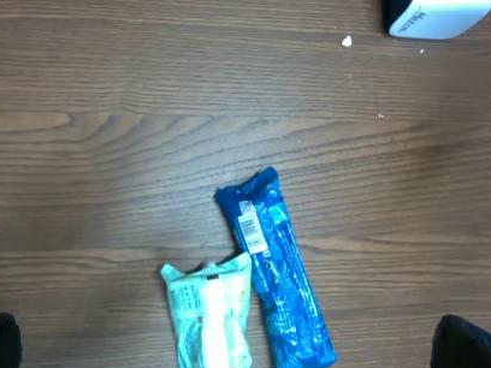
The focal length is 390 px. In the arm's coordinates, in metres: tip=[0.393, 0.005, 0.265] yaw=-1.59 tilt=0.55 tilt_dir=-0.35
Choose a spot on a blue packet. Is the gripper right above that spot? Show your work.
Blue packet: pixel (252, 203)
Where the gripper would land: (160, 253)
Gap right in the picture ≈ 0.079 m
Gap up in the picture ≈ 0.047 m
Picture right, in the arm's axes = (cos(yaw), sin(yaw)) = (cos(-1.59), sin(-1.59)) = (-0.019, -1.000)
Picture up, in the arm's axes = (-sin(yaw), cos(yaw)) = (1.000, -0.019)
Move = gap right × picture right + gap up × picture up = 0.079 × (-0.019, -1.000) + 0.047 × (1.000, -0.019) = (0.045, -0.080) m
Goal = tip + move = (0.393, 0.005) + (0.045, -0.080) = (0.438, -0.075) m
Length of the move = √(0.045² + (-0.080)²) = 0.092 m
Lined up (within 0.02 m)? 0.092 ≥ 0.02, so no
